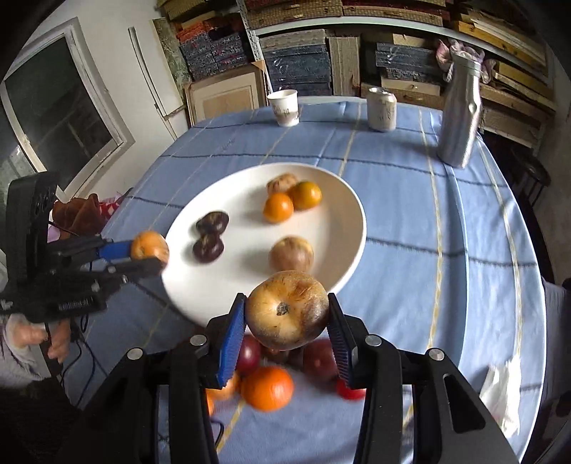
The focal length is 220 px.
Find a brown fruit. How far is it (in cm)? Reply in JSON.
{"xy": [286, 313], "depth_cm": 10.5}
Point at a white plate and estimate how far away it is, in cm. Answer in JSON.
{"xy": [203, 290], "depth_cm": 23.8}
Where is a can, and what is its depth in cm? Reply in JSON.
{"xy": [381, 102], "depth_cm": 34.2}
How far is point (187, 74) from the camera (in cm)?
118.3
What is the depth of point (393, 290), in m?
0.213
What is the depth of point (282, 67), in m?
1.022
